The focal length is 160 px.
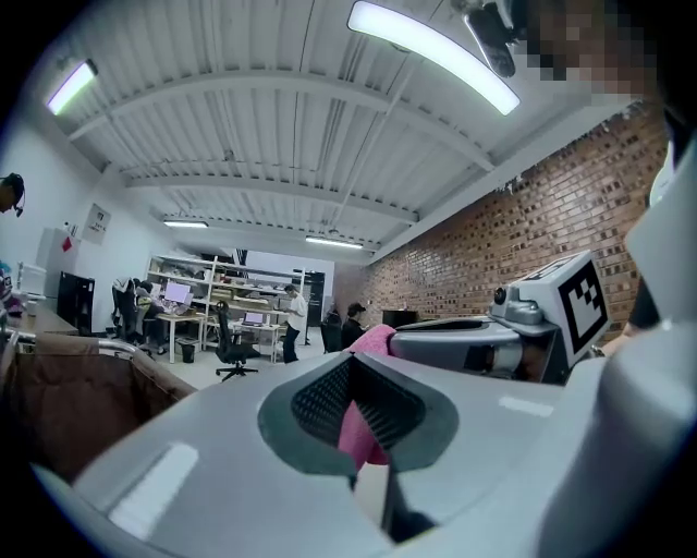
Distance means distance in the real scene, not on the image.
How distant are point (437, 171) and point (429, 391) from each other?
9.797 ft

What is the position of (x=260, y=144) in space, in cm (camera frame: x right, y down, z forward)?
(-129.9, -167.3, 181.0)

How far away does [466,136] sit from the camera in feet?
5.144

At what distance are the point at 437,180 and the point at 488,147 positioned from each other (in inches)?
38.38

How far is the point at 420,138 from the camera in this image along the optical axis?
69.84 inches

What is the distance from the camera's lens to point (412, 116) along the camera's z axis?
133.9 cm

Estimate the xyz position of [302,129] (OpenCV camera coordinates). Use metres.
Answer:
(-0.662, -1.727, 1.700)

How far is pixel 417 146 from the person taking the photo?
1895mm

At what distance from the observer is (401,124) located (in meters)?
1.623

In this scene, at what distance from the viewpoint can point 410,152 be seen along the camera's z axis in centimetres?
199.9

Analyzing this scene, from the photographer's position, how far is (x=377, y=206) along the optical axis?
10.119 feet

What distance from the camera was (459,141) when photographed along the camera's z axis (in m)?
1.514

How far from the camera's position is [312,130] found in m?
1.728

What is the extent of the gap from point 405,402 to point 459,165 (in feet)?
9.947

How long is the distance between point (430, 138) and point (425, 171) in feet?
1.953

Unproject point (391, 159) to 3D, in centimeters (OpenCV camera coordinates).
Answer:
(55.1, -154.5, 216.1)
